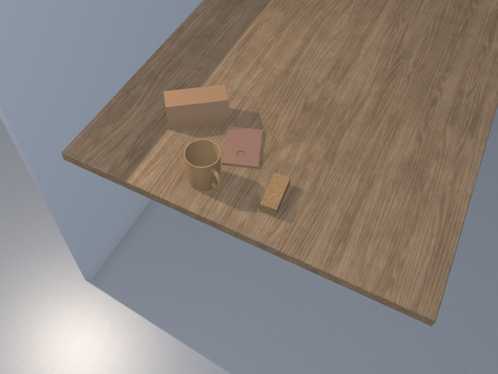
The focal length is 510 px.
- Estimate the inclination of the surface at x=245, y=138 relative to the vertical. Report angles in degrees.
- ~90°.
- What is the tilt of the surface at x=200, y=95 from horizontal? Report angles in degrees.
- ~0°.
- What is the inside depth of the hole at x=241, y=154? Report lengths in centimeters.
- ~0.3cm.
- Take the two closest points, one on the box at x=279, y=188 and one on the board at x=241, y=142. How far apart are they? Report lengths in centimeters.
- ~4.7cm.
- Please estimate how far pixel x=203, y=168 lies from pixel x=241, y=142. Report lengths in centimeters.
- ~18.9cm.
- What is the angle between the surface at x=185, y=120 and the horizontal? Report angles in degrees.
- ~90°.
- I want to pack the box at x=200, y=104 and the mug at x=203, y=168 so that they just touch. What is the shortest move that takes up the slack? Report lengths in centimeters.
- ~12.4cm.
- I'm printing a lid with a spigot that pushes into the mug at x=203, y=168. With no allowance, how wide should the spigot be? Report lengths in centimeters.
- ~7.6cm.
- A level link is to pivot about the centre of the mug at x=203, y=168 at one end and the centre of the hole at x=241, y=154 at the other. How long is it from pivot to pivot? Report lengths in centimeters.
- ~11.1cm.
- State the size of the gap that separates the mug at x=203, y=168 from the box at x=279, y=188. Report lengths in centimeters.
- ~9.2cm.
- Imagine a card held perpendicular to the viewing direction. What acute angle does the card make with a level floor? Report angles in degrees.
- ~35°.
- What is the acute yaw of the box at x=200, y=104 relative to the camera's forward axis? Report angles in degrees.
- ~76°.
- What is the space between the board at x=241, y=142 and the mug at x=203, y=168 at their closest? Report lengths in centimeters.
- ~2.2cm.
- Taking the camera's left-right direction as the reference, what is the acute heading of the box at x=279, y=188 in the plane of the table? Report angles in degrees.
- ~69°.
